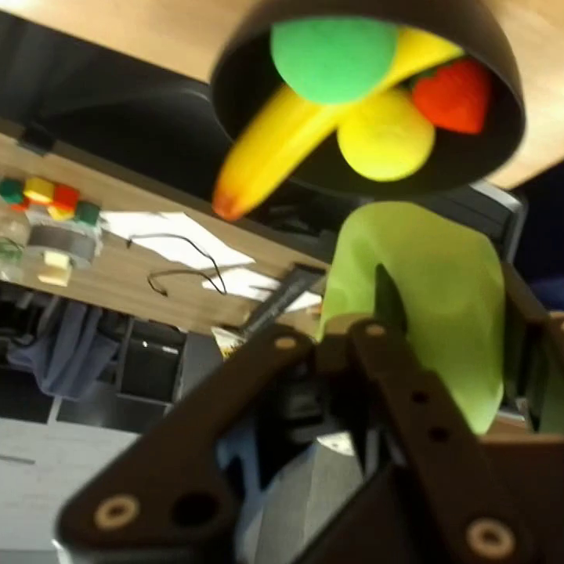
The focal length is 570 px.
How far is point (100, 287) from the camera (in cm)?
140.4
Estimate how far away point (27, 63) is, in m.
0.826
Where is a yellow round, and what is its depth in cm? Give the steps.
Position in the image: (388, 136)
Endpoints: (351, 166), (420, 113)
Size in pixels = sqrt((420 - 351)**2 + (166 - 113)**2) = 87 px
True size ~ 5.2 cm
Depth = focal length * true size / size in pixels = 570 * 5.2 / 87 = 34.1 cm
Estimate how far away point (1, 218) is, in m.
1.028
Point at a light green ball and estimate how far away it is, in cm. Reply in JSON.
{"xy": [439, 267], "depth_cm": 15.5}
